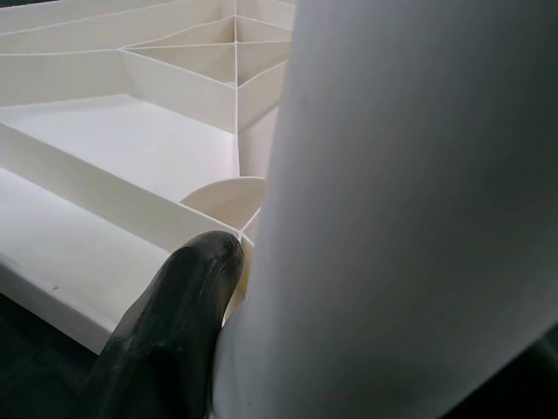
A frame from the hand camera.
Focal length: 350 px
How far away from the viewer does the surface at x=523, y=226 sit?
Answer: ~4.8 cm
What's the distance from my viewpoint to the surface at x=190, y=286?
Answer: ~6.6 cm
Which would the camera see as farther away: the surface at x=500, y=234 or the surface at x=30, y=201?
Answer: the surface at x=30, y=201
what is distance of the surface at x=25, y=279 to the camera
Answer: ~11.3 cm
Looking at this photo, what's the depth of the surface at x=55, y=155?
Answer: ~15.3 cm
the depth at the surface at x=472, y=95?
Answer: ~4.2 cm
